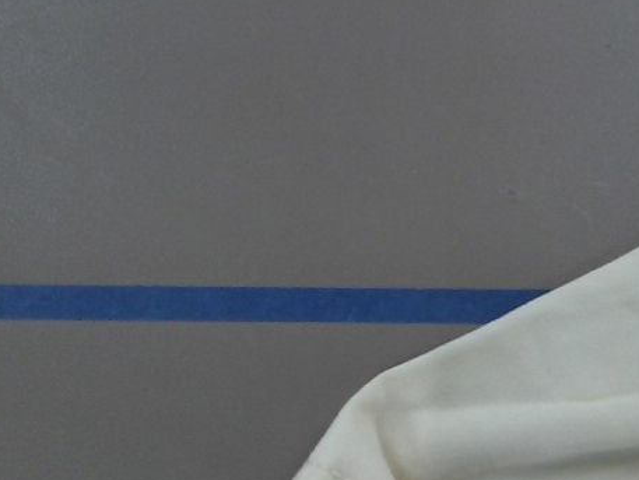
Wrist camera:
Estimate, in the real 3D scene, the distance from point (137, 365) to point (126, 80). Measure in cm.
~8.9 centimetres
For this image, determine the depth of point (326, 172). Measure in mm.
~194 millimetres
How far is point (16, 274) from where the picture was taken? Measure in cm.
~19.4 centimetres
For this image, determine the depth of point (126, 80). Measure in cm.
~20.8 centimetres
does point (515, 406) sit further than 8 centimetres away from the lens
yes
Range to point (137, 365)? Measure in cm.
~18.4 centimetres
